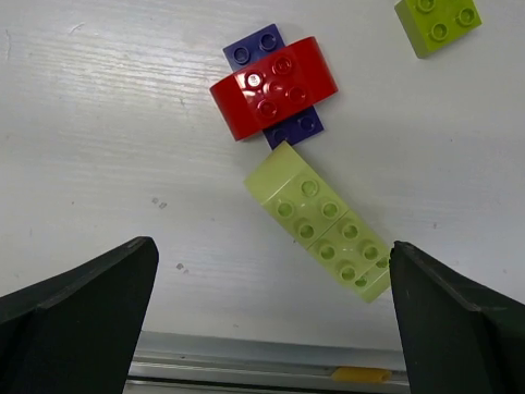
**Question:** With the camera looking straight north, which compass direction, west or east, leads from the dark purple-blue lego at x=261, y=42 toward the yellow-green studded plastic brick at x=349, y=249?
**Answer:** east

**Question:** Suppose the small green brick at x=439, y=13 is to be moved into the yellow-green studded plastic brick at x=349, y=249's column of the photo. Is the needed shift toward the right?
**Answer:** no

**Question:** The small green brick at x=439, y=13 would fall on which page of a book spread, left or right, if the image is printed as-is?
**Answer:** right

